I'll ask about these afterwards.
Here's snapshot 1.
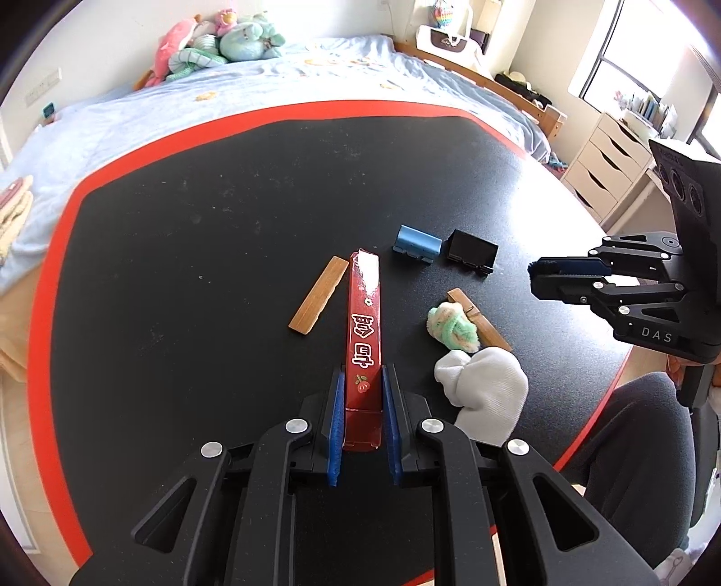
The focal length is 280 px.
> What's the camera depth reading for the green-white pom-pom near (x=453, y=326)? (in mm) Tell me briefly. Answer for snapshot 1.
Somewhere near 160 millimeters.
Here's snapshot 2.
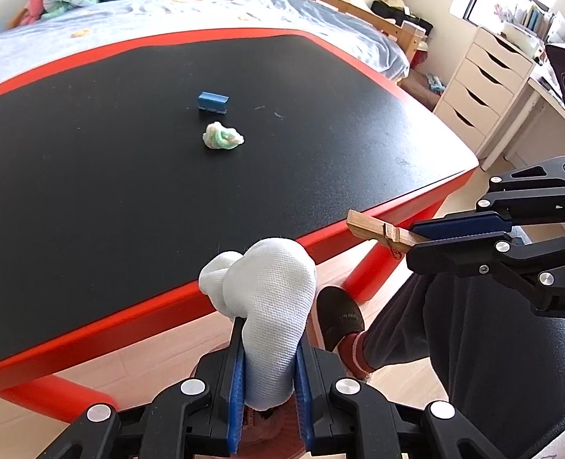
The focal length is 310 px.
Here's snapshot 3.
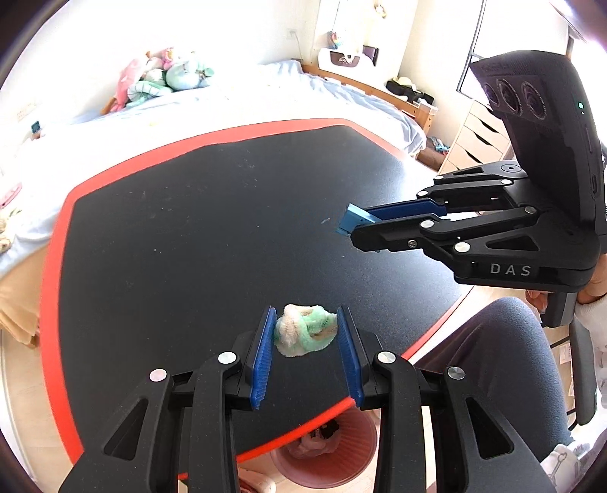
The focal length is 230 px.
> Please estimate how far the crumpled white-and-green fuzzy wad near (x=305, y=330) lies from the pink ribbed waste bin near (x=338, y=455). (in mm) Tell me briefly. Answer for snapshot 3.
Roughly 545 millimeters.
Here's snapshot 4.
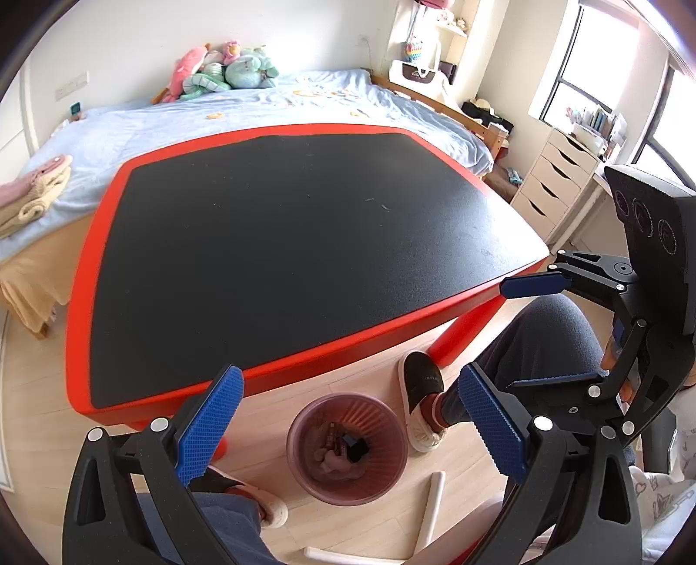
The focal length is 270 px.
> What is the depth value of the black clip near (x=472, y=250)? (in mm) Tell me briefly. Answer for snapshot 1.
204 millimeters, roughly.
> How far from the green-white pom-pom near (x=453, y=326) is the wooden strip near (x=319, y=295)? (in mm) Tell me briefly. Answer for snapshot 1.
Looks like 84 millimeters.
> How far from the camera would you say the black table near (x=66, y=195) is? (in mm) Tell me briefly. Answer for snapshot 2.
Estimated at 219 millimeters.
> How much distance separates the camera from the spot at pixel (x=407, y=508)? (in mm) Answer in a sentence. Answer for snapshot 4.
The depth is 489 millimeters.
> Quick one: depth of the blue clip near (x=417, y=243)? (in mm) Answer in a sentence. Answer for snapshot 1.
The depth is 186 millimeters.
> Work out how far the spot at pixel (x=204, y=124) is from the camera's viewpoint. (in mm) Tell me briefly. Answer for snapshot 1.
Approximately 279 millimeters.
